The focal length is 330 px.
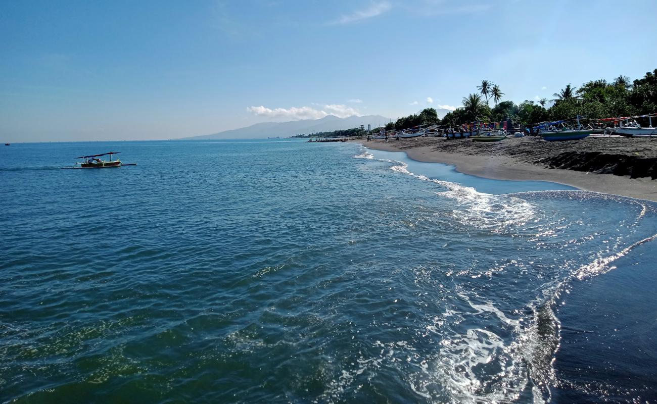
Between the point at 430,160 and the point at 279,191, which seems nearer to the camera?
the point at 279,191

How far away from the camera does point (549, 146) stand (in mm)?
40094

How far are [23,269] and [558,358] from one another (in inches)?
735

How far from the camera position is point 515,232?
15.5 metres

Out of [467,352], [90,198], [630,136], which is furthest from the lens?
[630,136]

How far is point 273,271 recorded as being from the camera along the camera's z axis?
12359 mm

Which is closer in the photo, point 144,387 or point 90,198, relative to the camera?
point 144,387

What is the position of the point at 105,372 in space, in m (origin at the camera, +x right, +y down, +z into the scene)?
(-5.06, 3.87, 7.41)

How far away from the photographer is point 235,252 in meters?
14.6

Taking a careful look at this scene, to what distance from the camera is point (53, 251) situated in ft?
50.8

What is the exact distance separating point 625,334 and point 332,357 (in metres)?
6.93

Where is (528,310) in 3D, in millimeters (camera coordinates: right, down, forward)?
(5579, 3040, 9117)

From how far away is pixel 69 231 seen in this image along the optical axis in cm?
1886

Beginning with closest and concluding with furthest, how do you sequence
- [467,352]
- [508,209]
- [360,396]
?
[360,396] → [467,352] → [508,209]

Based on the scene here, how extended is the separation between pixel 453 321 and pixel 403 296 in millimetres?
1712

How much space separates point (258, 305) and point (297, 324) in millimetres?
1668

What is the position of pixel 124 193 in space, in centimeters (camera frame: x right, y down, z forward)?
(-1993, -82, 3192)

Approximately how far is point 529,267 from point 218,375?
35.2 feet

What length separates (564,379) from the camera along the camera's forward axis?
6.54 metres

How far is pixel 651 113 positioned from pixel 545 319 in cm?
5412

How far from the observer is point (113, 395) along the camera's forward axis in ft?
22.1

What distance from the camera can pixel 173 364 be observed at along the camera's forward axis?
298 inches

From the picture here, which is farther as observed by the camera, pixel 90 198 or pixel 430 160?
pixel 430 160
